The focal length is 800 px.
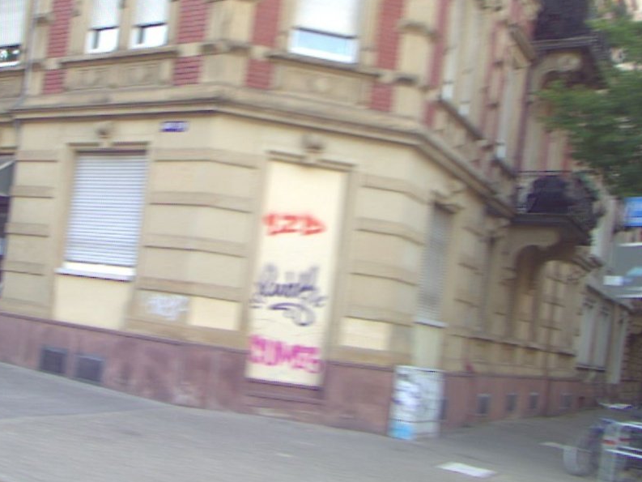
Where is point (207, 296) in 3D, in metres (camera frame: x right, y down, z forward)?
(-1.63, 0.76, 11.52)

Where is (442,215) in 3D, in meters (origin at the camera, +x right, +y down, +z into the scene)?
(2.08, -0.41, 14.95)

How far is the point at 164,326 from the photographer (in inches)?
455

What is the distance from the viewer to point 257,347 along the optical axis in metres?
11.9

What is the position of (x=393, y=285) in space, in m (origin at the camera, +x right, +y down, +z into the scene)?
(1.07, 0.66, 12.55)

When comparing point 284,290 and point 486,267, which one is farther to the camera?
point 486,267

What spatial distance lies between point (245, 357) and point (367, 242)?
8.29 feet

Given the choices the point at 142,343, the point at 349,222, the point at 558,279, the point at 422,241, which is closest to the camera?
the point at 142,343

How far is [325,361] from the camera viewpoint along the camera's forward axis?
1206cm

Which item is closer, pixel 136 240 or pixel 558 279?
pixel 136 240

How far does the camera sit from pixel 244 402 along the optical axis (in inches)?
451

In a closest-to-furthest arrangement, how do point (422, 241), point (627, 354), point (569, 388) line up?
1. point (422, 241)
2. point (569, 388)
3. point (627, 354)

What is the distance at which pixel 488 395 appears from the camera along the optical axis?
57.8ft

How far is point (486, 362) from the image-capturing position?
18.0 m

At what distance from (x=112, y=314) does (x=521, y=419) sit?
12029mm

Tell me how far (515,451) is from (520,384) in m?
6.38

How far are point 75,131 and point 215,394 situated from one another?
4.92 m

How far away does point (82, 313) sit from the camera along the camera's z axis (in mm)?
12444

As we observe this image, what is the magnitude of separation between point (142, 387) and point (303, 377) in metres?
2.46

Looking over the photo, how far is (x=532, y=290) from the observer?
20.8 m

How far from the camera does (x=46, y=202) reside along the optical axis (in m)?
13.0

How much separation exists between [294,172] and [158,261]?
2.40 m

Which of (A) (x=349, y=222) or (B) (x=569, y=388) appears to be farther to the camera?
(B) (x=569, y=388)
